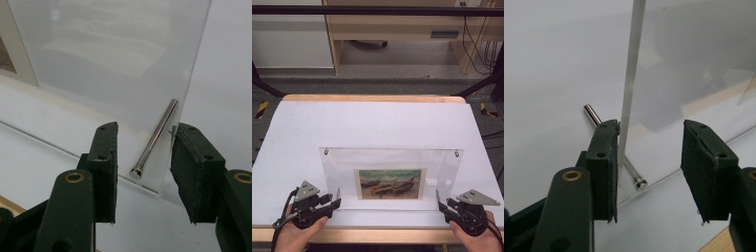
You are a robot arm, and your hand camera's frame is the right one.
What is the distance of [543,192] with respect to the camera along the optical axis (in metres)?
0.127

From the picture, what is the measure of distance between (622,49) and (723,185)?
16.0cm

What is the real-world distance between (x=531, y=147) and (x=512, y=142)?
0.012 metres

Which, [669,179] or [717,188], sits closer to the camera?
[717,188]

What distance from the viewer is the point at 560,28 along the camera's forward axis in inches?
7.93

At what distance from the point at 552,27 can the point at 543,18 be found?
15 mm

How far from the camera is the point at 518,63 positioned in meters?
0.171

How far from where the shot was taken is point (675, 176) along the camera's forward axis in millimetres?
169

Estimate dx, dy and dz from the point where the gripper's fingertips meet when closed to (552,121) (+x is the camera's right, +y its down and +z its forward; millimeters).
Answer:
(-60, -11, 38)

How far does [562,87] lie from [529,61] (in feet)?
0.117

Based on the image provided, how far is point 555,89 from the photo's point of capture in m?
0.166

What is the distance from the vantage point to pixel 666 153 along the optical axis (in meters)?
0.177

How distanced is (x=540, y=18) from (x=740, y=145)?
0.208 metres

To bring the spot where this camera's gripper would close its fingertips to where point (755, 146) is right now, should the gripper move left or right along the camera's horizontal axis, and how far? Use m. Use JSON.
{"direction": "right", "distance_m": 0.099}

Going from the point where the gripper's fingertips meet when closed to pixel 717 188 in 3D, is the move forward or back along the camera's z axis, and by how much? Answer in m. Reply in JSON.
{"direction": "back", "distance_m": 0.037}

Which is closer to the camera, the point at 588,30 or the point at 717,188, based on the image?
the point at 717,188

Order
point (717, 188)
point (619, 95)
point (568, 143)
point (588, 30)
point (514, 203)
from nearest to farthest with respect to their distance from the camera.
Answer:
point (717, 188)
point (514, 203)
point (568, 143)
point (619, 95)
point (588, 30)

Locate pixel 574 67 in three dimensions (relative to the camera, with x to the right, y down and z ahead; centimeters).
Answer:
(-4.4, -4.6, 18.1)

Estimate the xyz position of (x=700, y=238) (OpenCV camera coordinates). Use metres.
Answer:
(0.046, 0.073, 0.147)

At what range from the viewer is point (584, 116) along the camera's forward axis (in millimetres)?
159

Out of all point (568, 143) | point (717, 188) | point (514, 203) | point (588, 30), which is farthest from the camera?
point (588, 30)

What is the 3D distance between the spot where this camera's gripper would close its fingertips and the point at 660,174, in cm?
6.2

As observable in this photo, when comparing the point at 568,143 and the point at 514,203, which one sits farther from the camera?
the point at 568,143

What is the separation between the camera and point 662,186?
0.531ft

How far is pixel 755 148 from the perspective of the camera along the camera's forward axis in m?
0.194

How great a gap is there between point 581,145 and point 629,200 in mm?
48

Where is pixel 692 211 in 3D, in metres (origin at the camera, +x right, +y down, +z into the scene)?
(0.042, 0.058, 0.155)
